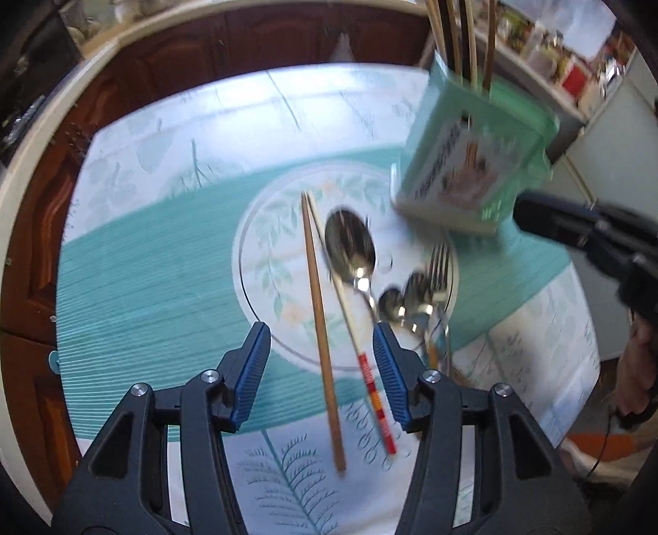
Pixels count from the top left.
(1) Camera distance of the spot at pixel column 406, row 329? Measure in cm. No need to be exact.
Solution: Maybe 16 cm.
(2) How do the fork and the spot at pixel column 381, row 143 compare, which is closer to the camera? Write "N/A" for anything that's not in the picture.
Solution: The fork is closer.
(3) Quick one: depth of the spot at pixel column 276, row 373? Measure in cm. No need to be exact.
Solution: Around 14 cm.
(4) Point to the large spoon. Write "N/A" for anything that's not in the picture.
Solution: column 350, row 247
